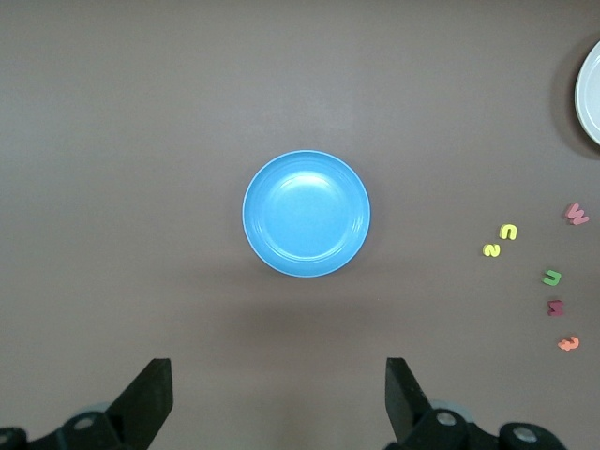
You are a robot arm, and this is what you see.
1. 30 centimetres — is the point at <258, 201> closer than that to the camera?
No
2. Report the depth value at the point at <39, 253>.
59.8 centimetres
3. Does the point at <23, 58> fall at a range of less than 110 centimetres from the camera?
Yes
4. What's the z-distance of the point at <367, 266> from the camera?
59.7 centimetres
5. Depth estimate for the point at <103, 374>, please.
62.5 centimetres
